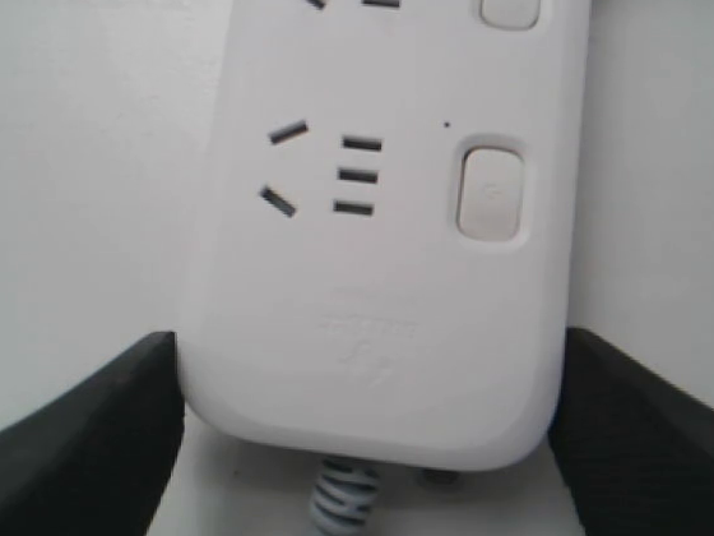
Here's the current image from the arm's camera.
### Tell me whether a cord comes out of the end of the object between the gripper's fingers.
Yes, a ribbed grey cord comes out of its lower end.

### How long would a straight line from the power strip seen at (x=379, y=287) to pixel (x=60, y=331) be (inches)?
3.2

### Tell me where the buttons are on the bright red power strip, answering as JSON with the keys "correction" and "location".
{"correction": "The power strip is white, not bright red.", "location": "on its right side, to the right of the socket slots"}

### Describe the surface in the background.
It is a plain, smooth, whitish or light grey surface.

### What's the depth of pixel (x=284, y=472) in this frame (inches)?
5.5

